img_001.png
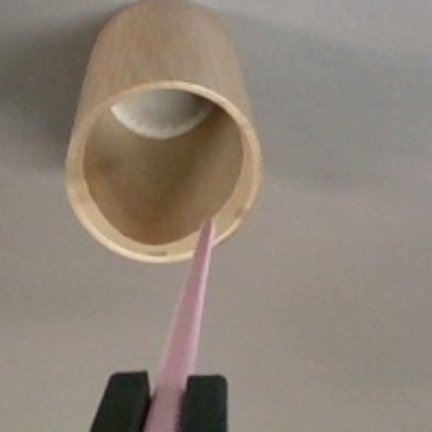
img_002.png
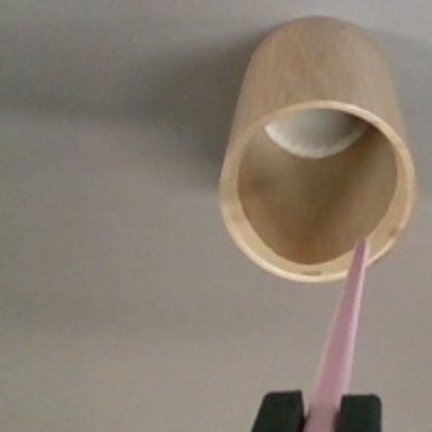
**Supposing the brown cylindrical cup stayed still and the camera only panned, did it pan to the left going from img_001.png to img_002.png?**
yes

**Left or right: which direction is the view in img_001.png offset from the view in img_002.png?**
right

